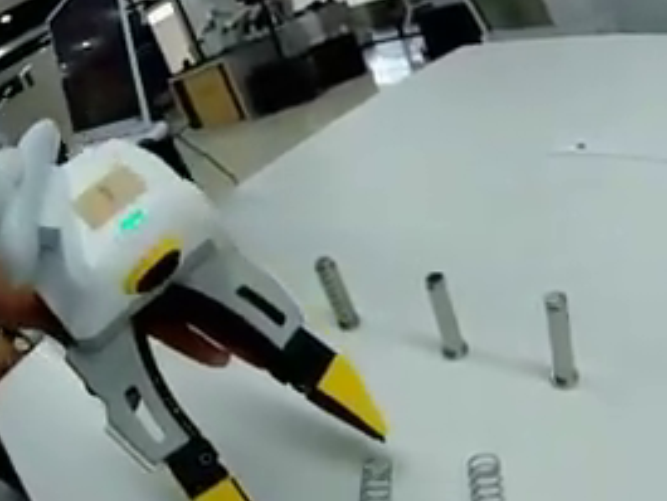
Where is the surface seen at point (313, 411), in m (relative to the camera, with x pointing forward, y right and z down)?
(0.330, -0.013, 0.103)

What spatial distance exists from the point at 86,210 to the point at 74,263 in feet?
0.061

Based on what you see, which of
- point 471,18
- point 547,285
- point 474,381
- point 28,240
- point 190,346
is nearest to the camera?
point 28,240

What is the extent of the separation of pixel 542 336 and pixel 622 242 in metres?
0.118

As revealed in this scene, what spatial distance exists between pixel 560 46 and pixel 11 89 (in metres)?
5.879

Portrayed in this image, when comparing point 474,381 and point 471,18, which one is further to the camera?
point 471,18

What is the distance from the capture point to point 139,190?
17.8cm

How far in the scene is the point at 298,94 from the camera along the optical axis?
16.551 ft

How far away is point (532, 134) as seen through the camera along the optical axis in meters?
0.597

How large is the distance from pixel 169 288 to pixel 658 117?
1.879 ft

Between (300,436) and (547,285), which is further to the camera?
(547,285)

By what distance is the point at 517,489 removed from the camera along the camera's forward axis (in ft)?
0.750

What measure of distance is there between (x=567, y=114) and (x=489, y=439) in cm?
50.3

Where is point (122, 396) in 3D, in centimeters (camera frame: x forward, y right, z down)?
(21.3, -9.3, 6.1)

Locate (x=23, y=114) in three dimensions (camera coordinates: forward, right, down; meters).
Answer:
(5.026, -3.361, -1.595)

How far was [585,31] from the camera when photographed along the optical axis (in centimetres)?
109.3

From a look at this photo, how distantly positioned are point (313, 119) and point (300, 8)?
196.8 cm

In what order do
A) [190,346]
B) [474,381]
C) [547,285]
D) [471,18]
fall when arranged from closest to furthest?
[190,346]
[474,381]
[547,285]
[471,18]

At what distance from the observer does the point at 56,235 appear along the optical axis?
170 mm

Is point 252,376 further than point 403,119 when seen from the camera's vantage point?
No

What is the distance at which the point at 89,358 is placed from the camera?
0.698 ft

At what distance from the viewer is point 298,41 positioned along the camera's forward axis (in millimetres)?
5096

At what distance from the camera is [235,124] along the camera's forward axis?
510.4 centimetres
